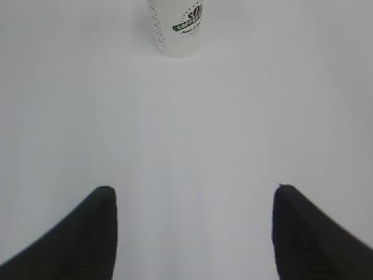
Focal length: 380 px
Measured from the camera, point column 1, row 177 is 0.413 m away.
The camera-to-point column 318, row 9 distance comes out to 0.565 m.
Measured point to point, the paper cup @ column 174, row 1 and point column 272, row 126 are 0.183 m apart.
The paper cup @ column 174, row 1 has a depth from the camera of 0.417 m.
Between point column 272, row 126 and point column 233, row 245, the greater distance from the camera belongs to point column 272, row 126.
